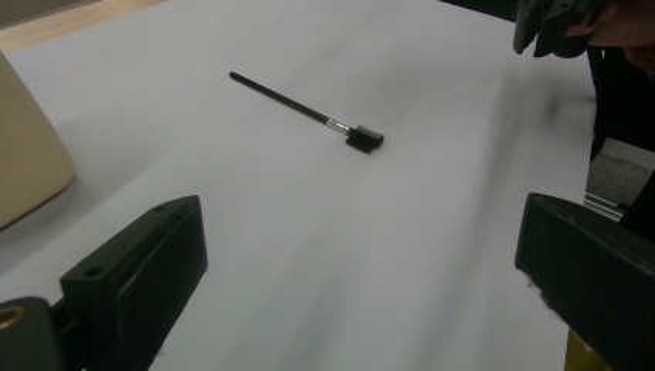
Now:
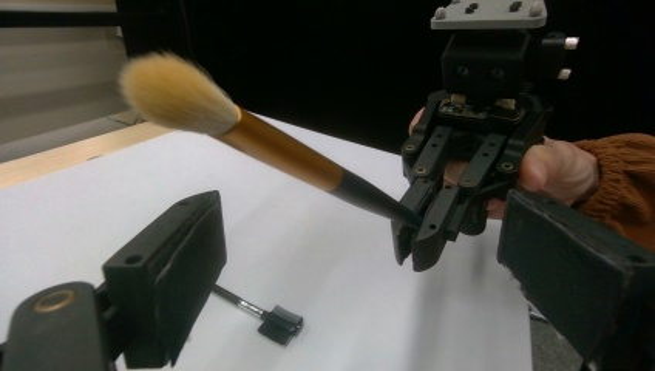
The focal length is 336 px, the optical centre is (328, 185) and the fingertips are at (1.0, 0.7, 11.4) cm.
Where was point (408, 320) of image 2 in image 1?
[480, 147]
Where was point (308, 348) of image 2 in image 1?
[389, 160]
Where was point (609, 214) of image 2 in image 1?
out of view
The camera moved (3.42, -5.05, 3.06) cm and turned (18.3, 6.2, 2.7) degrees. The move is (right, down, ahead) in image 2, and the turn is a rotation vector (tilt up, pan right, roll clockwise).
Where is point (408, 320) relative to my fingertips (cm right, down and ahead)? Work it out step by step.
Same point in image 1: (480, 147)
Lens distortion: small
With the camera's turn undone = (480, 147) rotated by (-18.3, -6.2, -2.7) degrees = (440, 249)
Shift in y = 249 - 320 = -71 px
Pixels from centre = 249 - 185 = 64 px
Depth = (focal length * move down - pixels from centre * move ahead) / shift = (336 * (-5.05) - 64 * 3.06) / (-71) = (-1696.8 - 195.84) / (-71) = -1892.64 / (-71) = 26.7 cm
Right of the camera = (x - centre x) * depth / focal length = (408 - 328) * 26.7 / 336 = 6.4 cm
Down from the camera = (y - centre y) * depth / focal length = (320 - 185) * 26.7 / 336 = 10.7 cm
From the fingertips = (right, down, depth) - fingertips = (6.4, 10.7, 26.7) - (1.0, 0.7, 11.4) = (5.4, 10.0, 15.3) cm
If I closed now, would that point be between the fingertips? no
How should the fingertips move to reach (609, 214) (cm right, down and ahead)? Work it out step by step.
Same point in image 1: out of view, so can't triangulate
Depth by eye ≈ 25.6 cm
Right of the camera ≈ 21.7 cm
Down from the camera ≈ 2.2 cm
From the fingertips = (right, down, depth) - fingertips = (21.7, 2.2, 25.6) - (1.0, 0.7, 11.4) = (20.7, 1.5, 14.2) cm
If I closed now, would that point be between the fingertips? no
